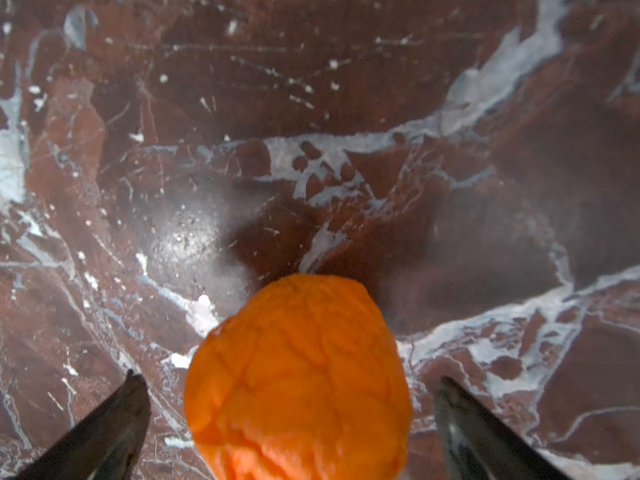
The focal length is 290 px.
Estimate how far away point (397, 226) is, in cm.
10.1
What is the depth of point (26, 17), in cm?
8.7
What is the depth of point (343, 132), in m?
0.09
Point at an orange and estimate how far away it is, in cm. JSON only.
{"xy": [298, 408], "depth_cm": 6.7}
